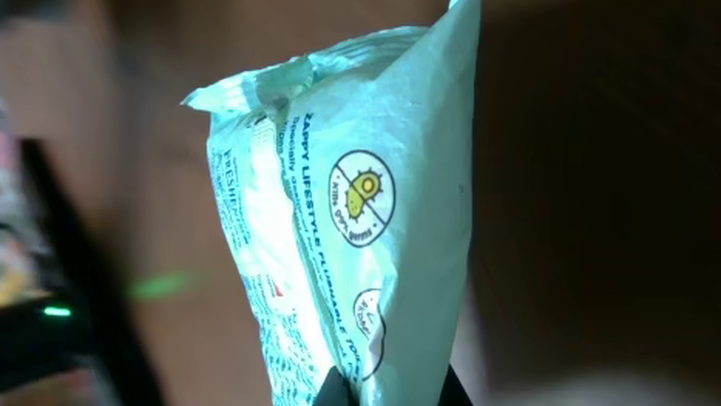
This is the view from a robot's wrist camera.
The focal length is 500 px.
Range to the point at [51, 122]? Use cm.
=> 44.2
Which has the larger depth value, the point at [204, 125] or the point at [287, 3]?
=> point at [204, 125]
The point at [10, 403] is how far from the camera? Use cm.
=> 34.8
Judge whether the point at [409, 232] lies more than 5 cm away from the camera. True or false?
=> true
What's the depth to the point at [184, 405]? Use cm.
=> 32.0
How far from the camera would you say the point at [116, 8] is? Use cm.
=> 30.0
